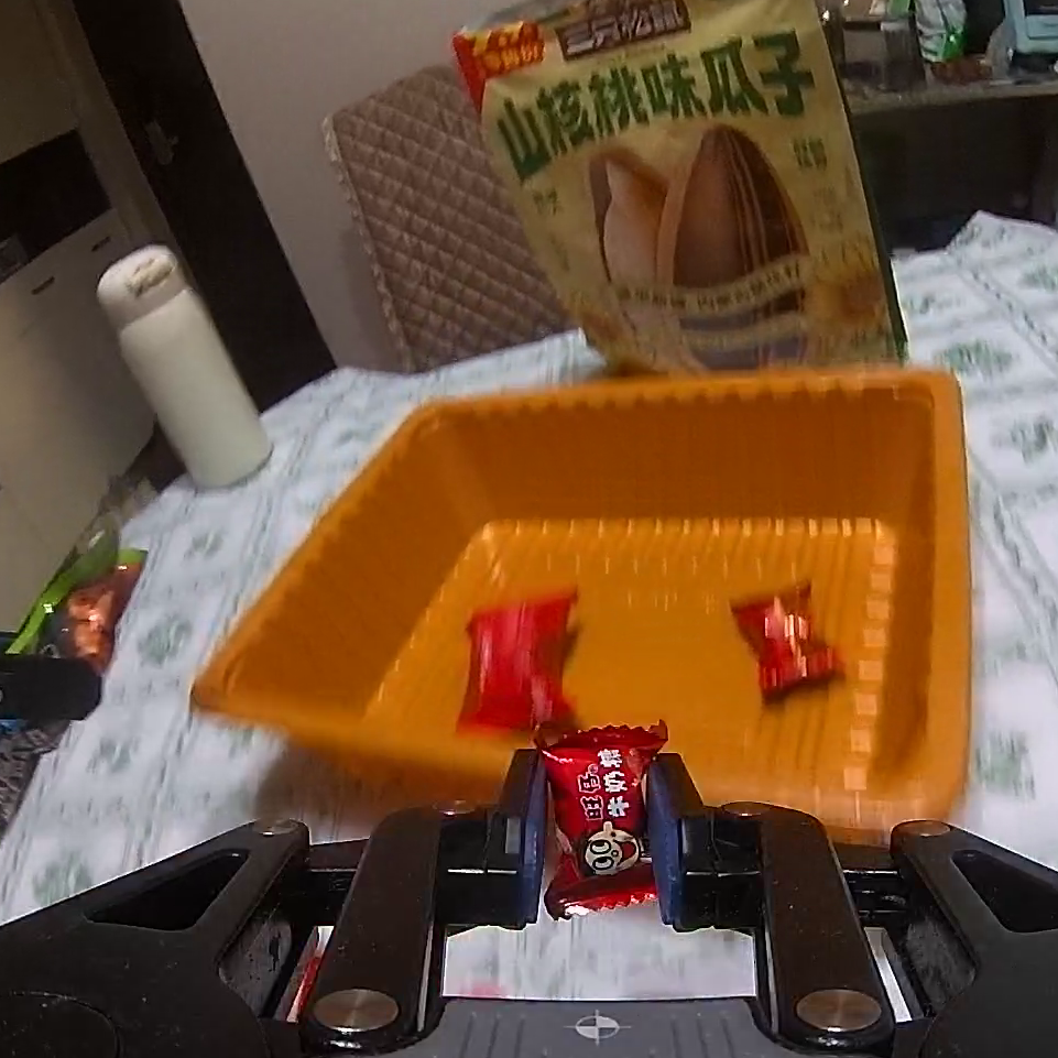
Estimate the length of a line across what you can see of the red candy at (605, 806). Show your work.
Actual size: about 3.1 cm
Edges: (603, 726), (608, 910)
Size in pixels = sqrt((608 - 603)^2 + (910 - 726)^2) = 184 px
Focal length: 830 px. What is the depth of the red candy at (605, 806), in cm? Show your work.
Distance = focal length * actual size / size in pixels = 830 * 3.1 / 184 = 14.0 cm
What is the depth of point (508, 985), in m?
0.245
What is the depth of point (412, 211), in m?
1.071
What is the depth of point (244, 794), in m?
0.339
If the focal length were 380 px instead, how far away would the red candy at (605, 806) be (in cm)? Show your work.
Distance = focal length * actual size / size in pixels = 380 * 3.1 / 184 = 6.4 cm
